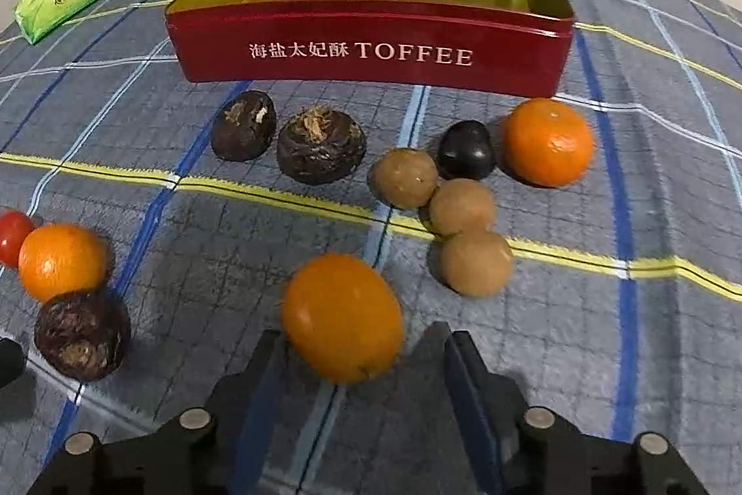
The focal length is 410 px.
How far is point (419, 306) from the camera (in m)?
0.141
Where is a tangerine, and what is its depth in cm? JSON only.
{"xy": [549, 145], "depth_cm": 15.0}
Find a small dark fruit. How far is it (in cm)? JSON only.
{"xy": [244, 127], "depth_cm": 17.1}
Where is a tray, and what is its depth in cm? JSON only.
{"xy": [340, 2], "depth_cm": 17.6}
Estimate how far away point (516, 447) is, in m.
0.069
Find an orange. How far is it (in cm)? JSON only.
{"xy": [340, 314], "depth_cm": 11.3}
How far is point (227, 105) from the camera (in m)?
0.182
